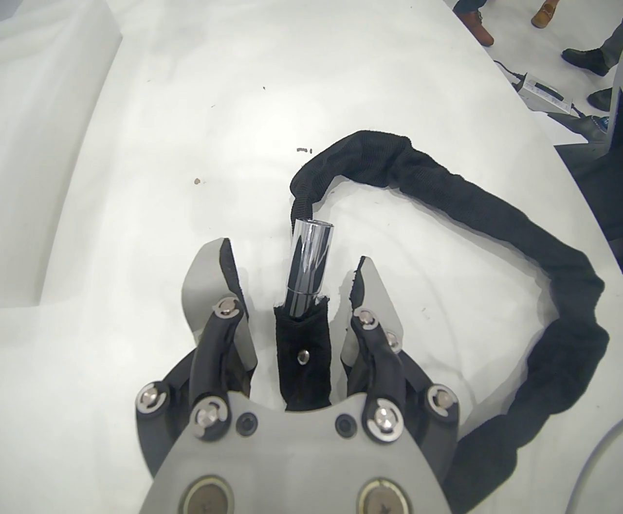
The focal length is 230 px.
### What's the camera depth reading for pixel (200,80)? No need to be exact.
8 inches

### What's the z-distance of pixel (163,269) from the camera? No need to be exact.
6 inches

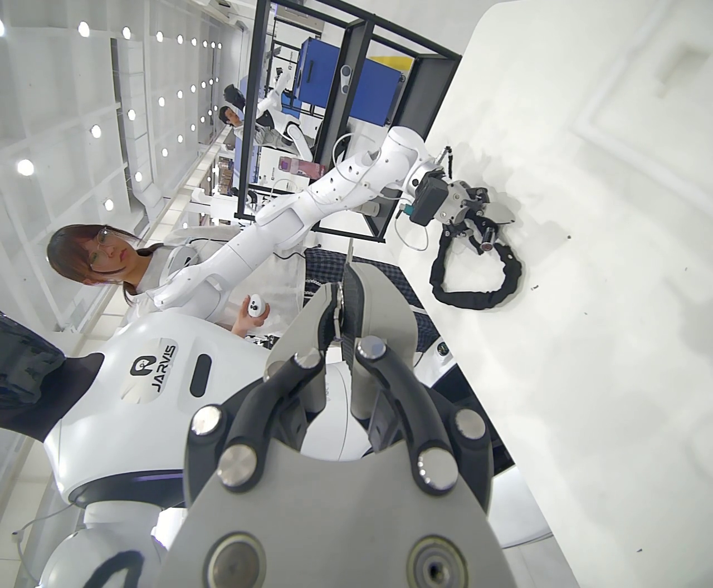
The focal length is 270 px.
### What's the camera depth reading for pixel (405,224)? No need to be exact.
30 inches

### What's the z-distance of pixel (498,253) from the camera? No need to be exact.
17 inches

